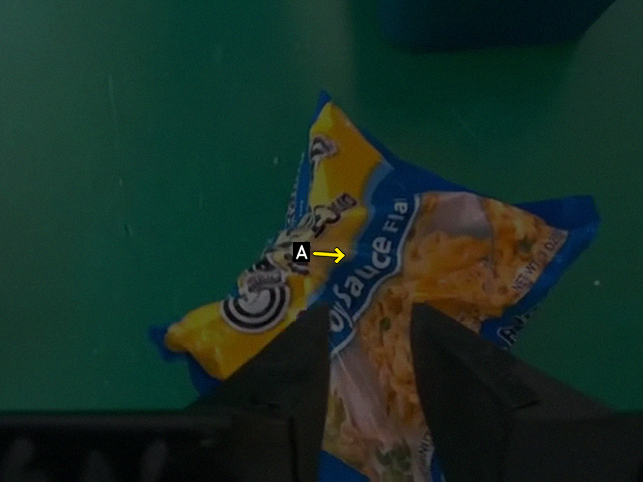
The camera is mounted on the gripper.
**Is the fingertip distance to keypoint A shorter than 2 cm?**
No.

